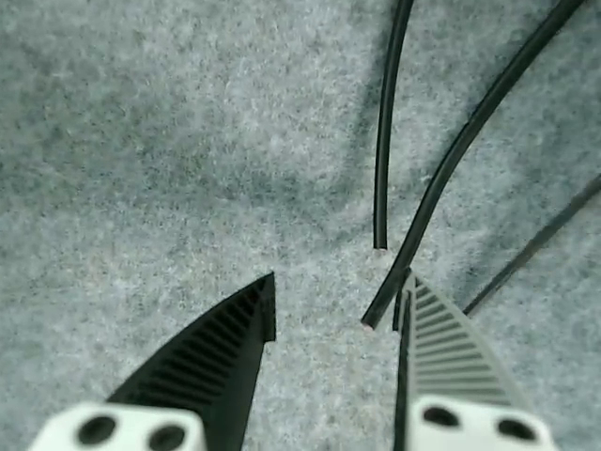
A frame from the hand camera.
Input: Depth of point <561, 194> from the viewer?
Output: 146 millimetres
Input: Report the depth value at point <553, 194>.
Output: 146 millimetres
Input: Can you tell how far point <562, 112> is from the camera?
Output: 140 millimetres
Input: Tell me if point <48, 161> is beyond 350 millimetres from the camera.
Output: No
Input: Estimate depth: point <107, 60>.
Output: 143 millimetres
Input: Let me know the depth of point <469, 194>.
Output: 147 millimetres
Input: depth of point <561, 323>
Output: 157 millimetres
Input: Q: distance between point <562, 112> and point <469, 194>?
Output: 39 millimetres
